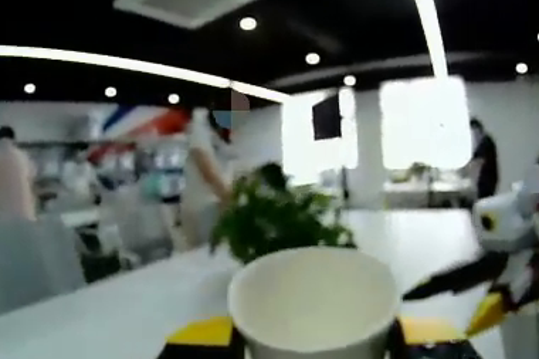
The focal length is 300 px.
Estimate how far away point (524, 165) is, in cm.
447.4
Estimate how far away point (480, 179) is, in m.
2.955
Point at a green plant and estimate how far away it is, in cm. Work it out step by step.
Location: (270, 216)
Endpoints: (218, 218), (330, 203)
Apparent span = √((330 - 218)² + (218 - 203)²) = 113 px
Physical span ≈ 30.6 cm
Depth = focal length · physical span / apparent span = 300 · 30.6 / 113 = 81.2 cm
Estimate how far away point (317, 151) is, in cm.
618.2
